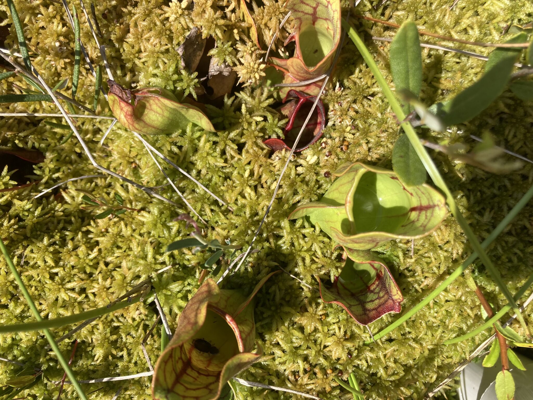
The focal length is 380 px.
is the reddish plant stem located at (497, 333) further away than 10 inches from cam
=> No
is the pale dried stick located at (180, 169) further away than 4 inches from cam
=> Yes
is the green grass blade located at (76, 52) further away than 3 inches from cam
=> Yes
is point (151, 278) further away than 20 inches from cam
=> No
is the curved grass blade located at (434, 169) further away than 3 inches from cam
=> Yes
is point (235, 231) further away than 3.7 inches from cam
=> Yes
